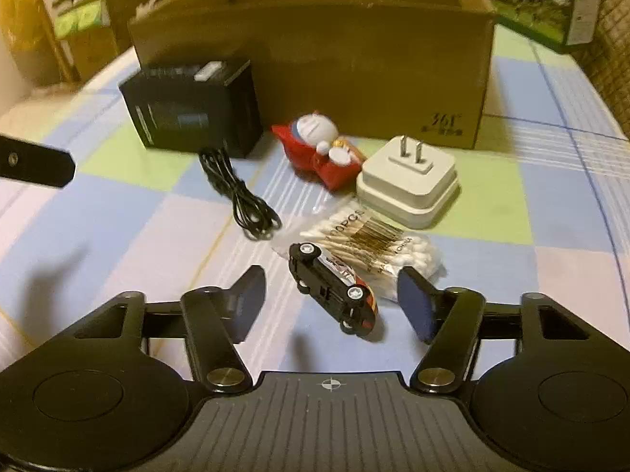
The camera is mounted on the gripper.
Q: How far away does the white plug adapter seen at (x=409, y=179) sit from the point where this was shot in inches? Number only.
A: 9.5
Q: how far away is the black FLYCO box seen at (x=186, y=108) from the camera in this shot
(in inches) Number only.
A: 11.4
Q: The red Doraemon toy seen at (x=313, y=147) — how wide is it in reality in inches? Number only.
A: 1.7
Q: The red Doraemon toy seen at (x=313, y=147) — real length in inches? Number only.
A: 2.5
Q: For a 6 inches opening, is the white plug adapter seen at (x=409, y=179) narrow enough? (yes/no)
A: Yes
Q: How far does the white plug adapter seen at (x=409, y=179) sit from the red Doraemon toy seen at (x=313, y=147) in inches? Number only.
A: 2.9
